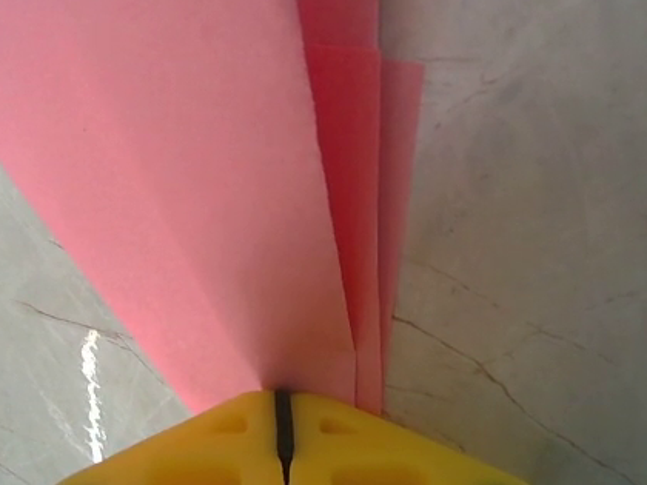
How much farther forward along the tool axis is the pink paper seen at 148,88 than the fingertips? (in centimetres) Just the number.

1.3

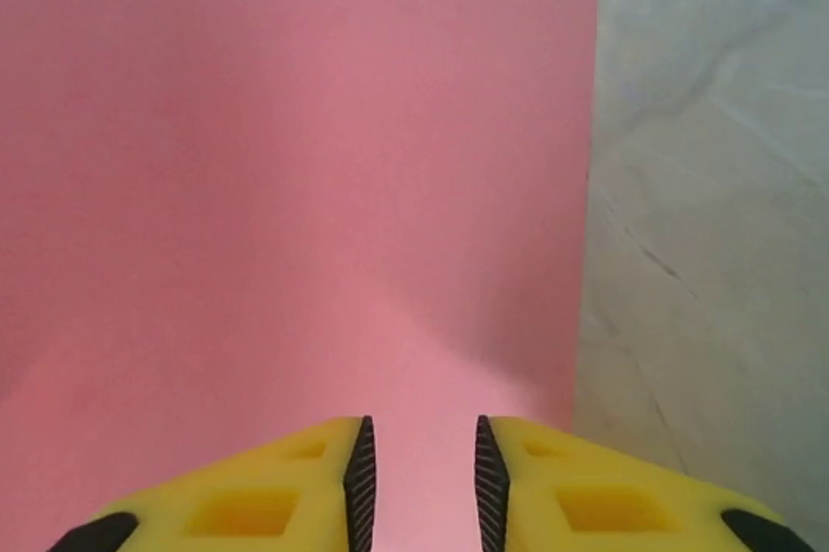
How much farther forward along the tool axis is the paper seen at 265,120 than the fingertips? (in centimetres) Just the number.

2.9

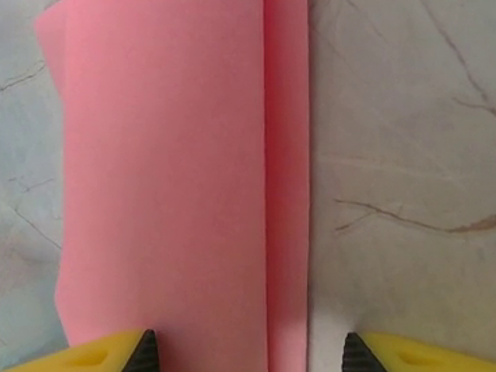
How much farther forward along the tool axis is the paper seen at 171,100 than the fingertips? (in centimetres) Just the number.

1.5

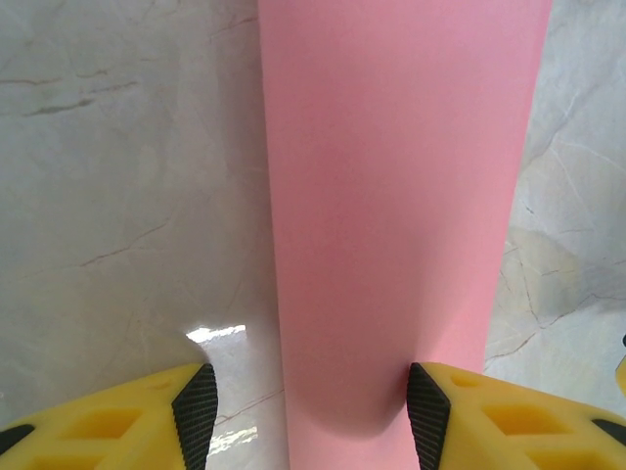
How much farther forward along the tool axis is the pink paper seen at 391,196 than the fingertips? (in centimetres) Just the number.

2.2

